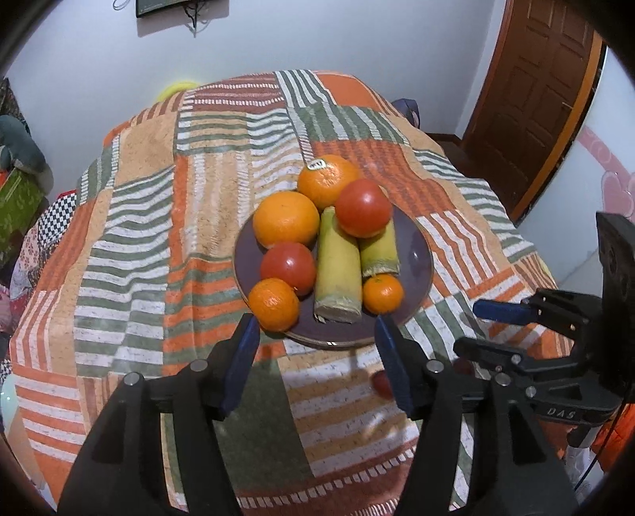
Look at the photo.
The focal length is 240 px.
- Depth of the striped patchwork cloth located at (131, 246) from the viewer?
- Approximately 23.8 centimeters.
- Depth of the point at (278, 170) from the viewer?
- Approximately 30.8 centimeters.
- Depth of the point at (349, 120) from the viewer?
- Approximately 39.0 centimeters.
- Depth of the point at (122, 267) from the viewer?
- Approximately 21.8 centimeters.
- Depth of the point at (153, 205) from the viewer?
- Approximately 27.2 centimeters.
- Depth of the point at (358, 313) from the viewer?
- Approximately 17.3 centimeters.
